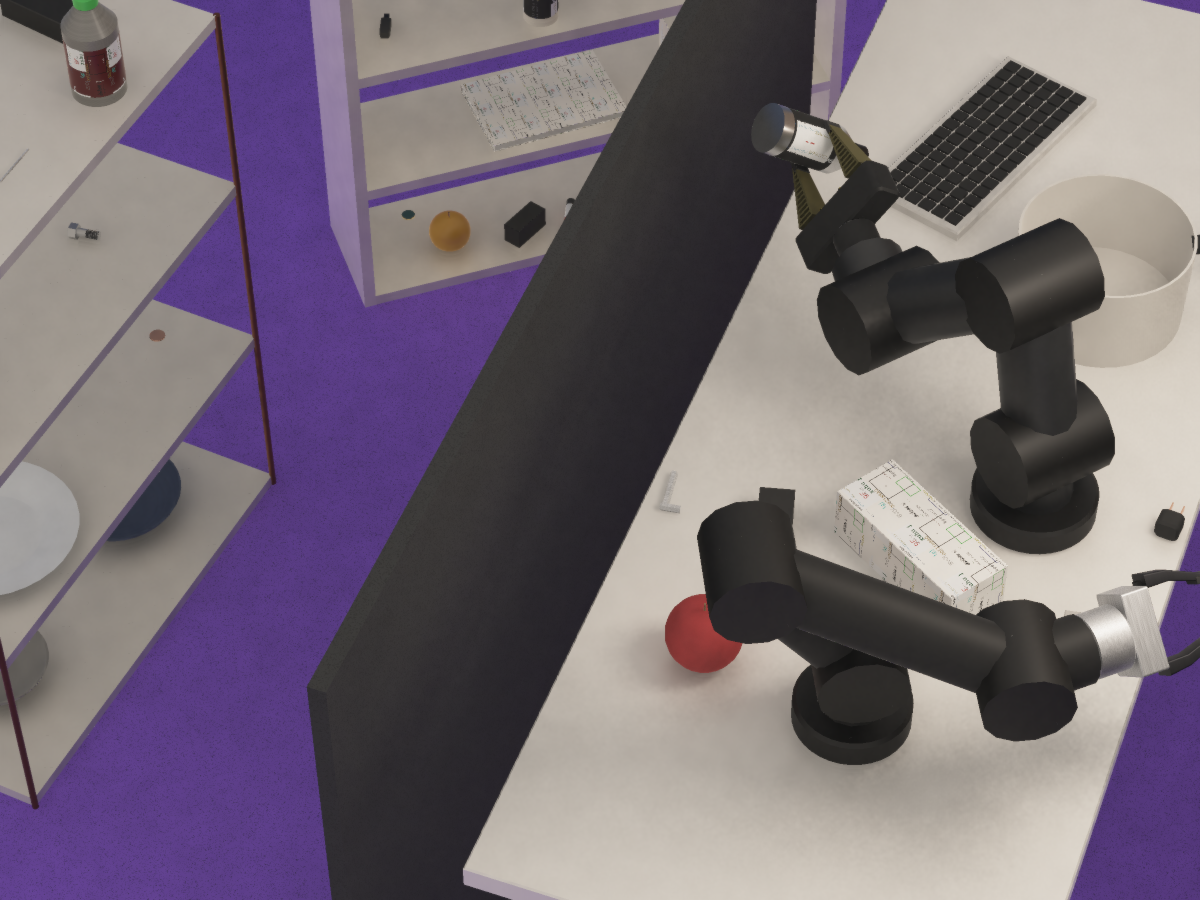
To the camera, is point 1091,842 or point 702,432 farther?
point 1091,842

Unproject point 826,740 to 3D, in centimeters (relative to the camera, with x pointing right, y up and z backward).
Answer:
(22.8, -29.3, -324.1)

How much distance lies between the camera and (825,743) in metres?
3.242

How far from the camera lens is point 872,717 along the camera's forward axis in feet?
10.552

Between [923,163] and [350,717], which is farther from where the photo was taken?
[923,163]

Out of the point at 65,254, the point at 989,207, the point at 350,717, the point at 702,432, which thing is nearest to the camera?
the point at 350,717

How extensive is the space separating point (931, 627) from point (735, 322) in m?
0.687

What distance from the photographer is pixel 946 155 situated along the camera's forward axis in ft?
12.617

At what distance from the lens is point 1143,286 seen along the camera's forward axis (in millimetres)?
3710

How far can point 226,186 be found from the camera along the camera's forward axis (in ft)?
13.804

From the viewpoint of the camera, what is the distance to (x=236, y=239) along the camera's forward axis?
16.365 feet

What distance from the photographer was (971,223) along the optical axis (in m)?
3.775

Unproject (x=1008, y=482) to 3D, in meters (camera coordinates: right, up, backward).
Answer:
(0.431, -0.034, -3.390)

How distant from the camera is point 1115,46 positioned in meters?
3.998

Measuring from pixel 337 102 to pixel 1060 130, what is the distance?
1.229 m

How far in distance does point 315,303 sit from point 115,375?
578mm

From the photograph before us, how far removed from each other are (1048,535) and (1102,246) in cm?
47.9
